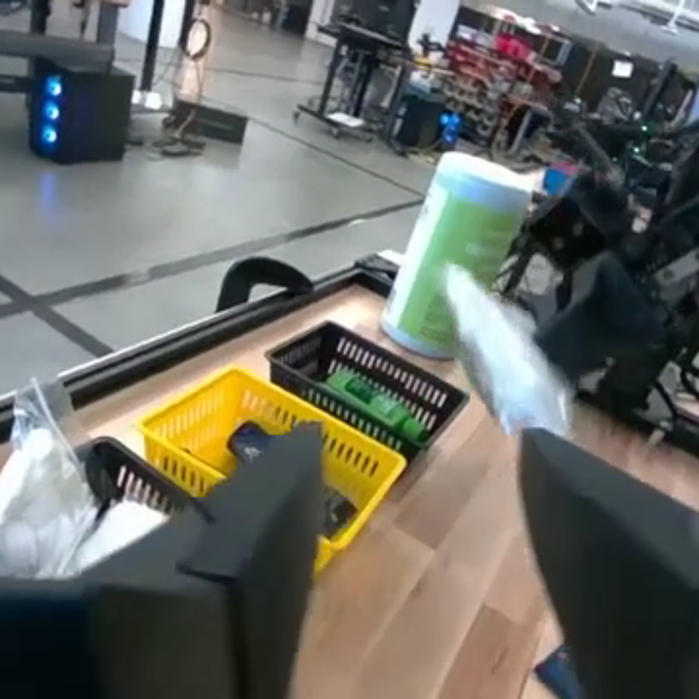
how far ahead along the gripper direction is the yellow bin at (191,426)
Use centimetres. Just the number.
30.5

Determine the left-right offset of the yellow bin from the fingertips. Use centimetres. Just the number. Count right as positive.
-13.5

